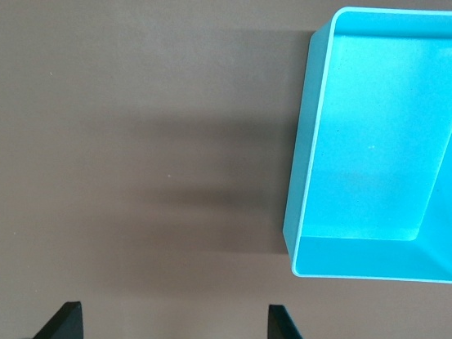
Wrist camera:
Operator: Please give the horizontal and the vertical move that line up the jaws with the blue box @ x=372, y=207. Use mm.
Robot: 288mm to the right, 4mm up
Operator: Find the distance between the blue box and the camera. Use mm.
Robot: 497mm
